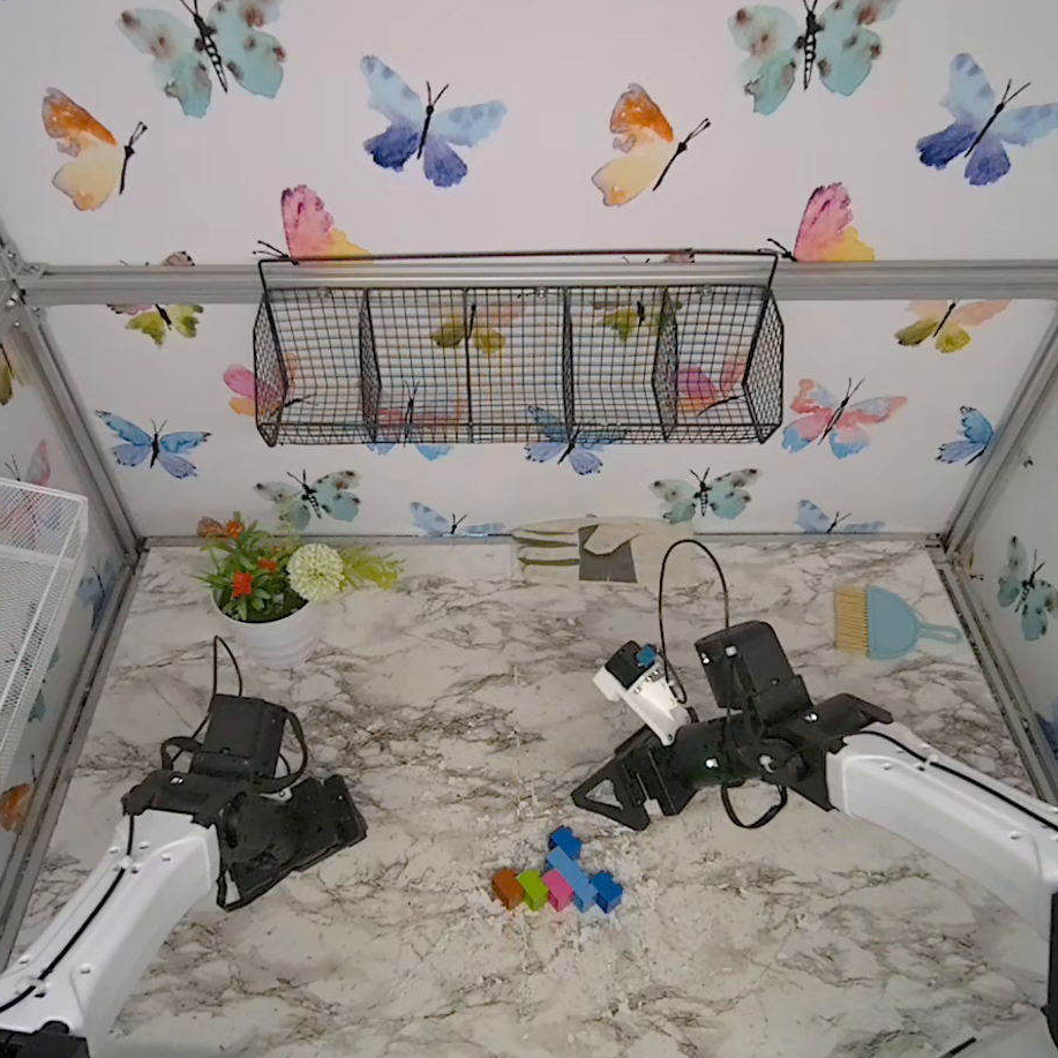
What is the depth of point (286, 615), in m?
1.01
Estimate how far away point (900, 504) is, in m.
1.22
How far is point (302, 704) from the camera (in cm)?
106.5
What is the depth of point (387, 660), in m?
1.11
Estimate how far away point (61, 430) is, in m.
1.08
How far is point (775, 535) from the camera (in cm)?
126.8
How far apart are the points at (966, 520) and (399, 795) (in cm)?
87.3
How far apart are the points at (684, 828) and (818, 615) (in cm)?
37.7
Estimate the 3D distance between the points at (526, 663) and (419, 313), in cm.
43.7
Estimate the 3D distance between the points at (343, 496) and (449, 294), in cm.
36.9
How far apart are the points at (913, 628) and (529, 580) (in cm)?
50.7
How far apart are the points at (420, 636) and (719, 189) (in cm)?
61.6
